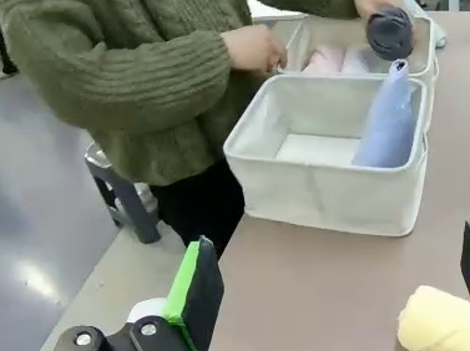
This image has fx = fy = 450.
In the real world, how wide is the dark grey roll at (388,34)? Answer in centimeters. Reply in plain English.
About 9.1 centimeters, judging by the image.

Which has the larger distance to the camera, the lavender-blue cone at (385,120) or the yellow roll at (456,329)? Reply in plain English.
The lavender-blue cone is farther.

